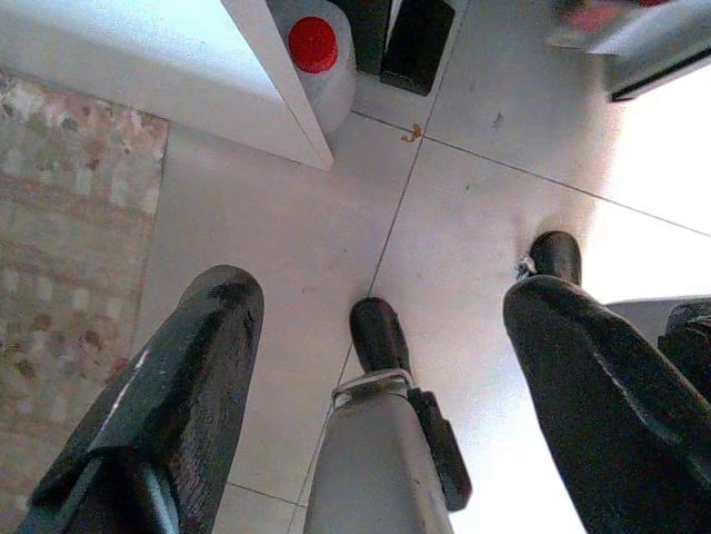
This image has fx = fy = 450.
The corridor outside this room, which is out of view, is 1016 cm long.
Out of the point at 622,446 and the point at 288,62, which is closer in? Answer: The point at 622,446
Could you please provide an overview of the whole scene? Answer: The camera looks down at a floor of light tiles, with bright light falling on the right side. A white panel and a pale container with a red cap are near the top, and a patterned rug lies on the left. Dark gripper fingers extend into view from below, and a grey, leg-like object ending in a dark rounded tip stands between them.
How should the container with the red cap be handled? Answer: Grasp it securely and keep it upright, with the cap closed.
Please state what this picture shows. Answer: The picture shows a downward view of a pale tiled floor, with dark gripper fingers in the foreground, a patterned rug on the left and a red-capped container near the top.
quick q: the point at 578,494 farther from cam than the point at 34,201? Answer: No
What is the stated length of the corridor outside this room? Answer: 1016 cm.
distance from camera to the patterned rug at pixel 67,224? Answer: Roughly 65.5 cm
